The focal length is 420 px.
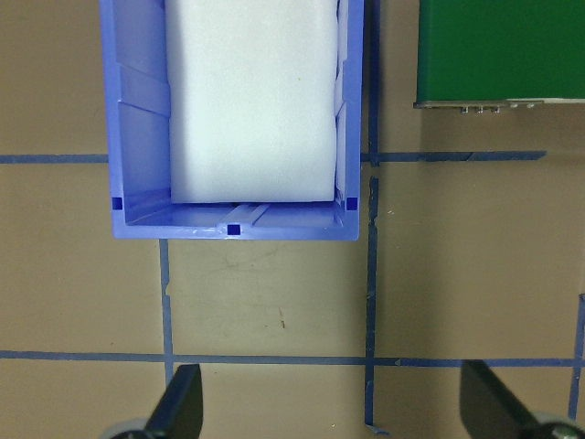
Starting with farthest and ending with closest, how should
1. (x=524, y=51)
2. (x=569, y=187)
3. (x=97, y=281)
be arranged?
(x=97, y=281) > (x=569, y=187) > (x=524, y=51)

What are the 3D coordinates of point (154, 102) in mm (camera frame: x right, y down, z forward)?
(-131, -108, 391)

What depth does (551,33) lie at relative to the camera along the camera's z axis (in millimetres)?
366

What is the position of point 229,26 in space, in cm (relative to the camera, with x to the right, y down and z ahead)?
(-6.5, -19.1, 41.6)

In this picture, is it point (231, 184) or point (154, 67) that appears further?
point (231, 184)

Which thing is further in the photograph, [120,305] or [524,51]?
[120,305]

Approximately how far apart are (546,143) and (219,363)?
44.0 centimetres

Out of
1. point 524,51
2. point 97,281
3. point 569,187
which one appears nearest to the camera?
point 524,51

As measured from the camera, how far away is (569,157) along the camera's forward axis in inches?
17.66

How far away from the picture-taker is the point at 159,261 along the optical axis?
0.489 metres

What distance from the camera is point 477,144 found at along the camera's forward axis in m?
0.451

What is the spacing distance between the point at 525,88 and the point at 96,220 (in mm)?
462

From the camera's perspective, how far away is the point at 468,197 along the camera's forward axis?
460mm

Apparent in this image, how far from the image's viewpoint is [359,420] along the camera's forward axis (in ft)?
1.661

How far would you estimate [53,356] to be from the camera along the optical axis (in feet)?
1.690

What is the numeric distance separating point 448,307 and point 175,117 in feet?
1.190

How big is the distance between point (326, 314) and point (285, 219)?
16.2 centimetres

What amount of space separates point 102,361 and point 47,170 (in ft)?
0.772

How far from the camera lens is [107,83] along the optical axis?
1.082ft

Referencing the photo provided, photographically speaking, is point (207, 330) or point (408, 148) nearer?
point (408, 148)

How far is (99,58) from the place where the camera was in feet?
1.506

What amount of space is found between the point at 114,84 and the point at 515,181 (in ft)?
1.324

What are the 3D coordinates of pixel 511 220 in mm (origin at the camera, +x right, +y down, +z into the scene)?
(235, 1, 462)
